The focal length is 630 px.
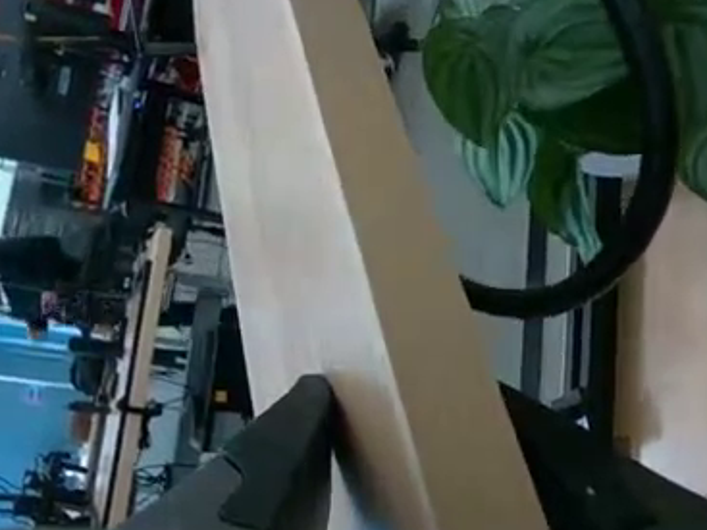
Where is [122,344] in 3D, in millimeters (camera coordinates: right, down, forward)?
(-844, 289, 2244)

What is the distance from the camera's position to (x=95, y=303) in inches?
98.04

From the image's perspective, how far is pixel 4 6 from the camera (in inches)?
84.70

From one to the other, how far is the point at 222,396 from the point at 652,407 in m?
1.978

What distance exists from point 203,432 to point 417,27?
1.664 metres

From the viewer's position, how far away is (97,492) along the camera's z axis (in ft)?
7.122

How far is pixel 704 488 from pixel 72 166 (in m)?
2.455

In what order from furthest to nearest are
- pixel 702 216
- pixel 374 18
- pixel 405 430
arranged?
1. pixel 374 18
2. pixel 702 216
3. pixel 405 430

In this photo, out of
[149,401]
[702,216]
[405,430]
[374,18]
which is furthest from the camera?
[374,18]

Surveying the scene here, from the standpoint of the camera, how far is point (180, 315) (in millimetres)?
2502

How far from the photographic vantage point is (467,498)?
0.064 metres

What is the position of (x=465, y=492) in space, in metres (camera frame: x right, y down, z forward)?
(0.012, 0.024, 0.065)

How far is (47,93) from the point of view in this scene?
2324 mm

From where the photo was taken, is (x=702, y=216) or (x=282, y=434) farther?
(x=702, y=216)

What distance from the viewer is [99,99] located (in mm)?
2395

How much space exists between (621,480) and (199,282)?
2475mm

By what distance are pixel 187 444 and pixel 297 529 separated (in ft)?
7.584

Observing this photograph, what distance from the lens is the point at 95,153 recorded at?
2.406 m

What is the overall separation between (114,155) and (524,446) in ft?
8.134

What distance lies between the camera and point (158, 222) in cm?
236.2

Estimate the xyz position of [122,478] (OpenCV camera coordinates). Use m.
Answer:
(-0.756, 0.698, 1.988)

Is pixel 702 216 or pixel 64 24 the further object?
pixel 64 24

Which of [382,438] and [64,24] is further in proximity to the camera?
[64,24]
